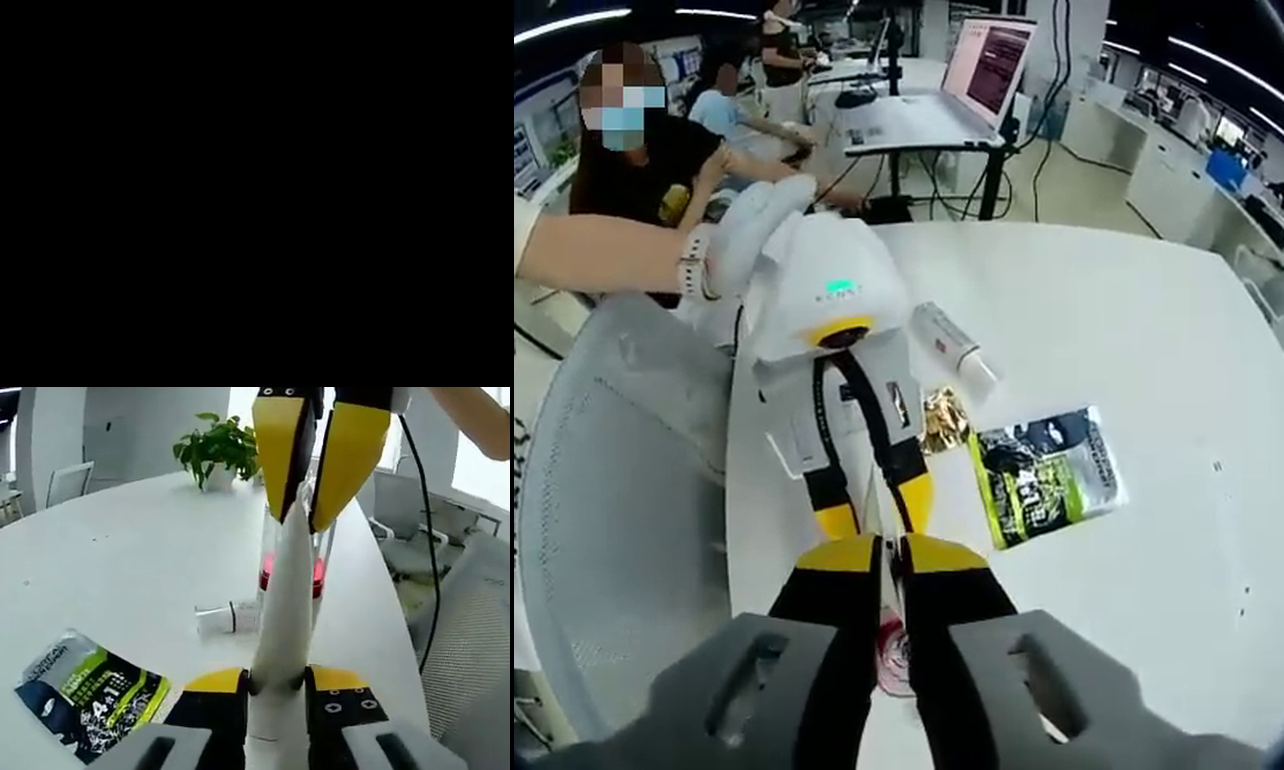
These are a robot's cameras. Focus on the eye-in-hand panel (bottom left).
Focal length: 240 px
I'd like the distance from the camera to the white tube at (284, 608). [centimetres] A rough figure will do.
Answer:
8 centimetres.
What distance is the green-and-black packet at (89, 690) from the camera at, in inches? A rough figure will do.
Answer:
Roughly 6 inches.
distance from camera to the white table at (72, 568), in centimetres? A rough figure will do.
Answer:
Somewhere near 32 centimetres.
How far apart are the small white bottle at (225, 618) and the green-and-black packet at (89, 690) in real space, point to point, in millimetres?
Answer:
Straight line: 165 millimetres.
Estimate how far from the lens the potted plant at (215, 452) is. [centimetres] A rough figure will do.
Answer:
I'd estimate 85 centimetres.
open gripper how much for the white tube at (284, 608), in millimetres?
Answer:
Around 16 millimetres, I'd say.
